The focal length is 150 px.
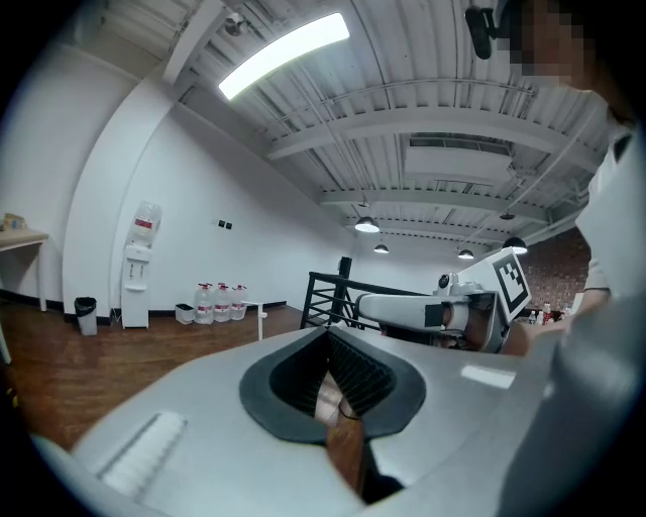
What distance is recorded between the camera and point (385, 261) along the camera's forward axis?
20.495ft

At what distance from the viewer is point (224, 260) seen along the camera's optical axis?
2.10m

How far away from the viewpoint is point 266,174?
2460 millimetres

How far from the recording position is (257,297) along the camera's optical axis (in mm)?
2752

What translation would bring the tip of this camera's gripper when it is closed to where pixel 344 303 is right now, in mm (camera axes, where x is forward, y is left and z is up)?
(1475, -215, -505)

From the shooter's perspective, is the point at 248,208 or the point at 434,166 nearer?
the point at 434,166

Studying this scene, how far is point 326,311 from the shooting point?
5.396ft

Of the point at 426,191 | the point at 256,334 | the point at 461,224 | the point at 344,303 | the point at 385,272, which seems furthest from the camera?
the point at 385,272

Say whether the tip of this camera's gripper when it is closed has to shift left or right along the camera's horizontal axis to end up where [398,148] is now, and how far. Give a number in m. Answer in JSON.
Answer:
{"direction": "right", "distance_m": 1.141}

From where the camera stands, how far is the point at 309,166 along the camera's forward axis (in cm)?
291.6

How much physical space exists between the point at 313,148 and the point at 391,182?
1710 millimetres

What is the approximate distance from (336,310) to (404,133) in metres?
2.95

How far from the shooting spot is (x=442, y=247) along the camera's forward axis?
17.211 feet

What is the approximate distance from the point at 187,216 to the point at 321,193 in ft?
10.35

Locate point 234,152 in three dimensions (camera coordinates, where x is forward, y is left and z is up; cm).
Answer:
(186.7, 135.3, 149.9)

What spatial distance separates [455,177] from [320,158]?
7.663 feet

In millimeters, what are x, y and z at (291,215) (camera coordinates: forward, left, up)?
(3184, 707, 783)

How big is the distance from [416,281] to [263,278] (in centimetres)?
567.3

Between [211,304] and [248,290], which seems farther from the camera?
[248,290]

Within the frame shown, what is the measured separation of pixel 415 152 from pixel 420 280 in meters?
5.35

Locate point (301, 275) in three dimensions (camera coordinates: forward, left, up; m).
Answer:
(3.835, 0.583, -0.597)

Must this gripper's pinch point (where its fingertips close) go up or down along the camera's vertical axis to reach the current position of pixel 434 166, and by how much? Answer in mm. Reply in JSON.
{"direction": "up", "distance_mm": 1245}

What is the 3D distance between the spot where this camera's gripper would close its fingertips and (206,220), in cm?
237.8

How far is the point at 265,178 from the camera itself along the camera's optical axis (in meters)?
2.47

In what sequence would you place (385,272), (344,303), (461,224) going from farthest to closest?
1. (385,272)
2. (461,224)
3. (344,303)

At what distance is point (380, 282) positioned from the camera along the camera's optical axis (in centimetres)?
621.0

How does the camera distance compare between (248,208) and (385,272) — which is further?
(385,272)
